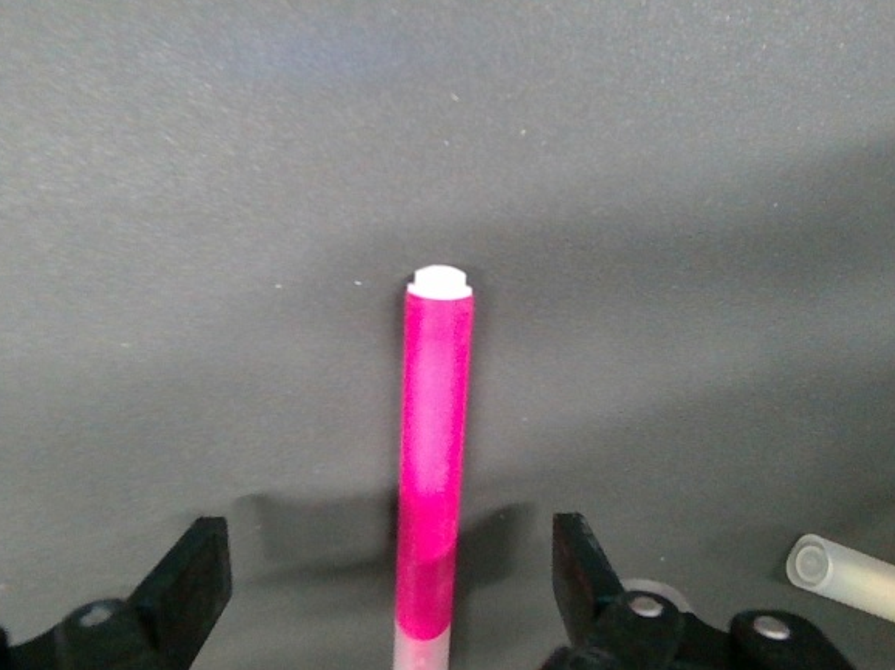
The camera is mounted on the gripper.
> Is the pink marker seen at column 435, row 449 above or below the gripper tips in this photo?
The pink marker seen at column 435, row 449 appears above the gripper tips in the photo.
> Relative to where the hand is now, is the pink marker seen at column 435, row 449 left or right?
For the pink marker seen at column 435, row 449, it's right.
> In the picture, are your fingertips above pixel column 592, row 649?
Yes.
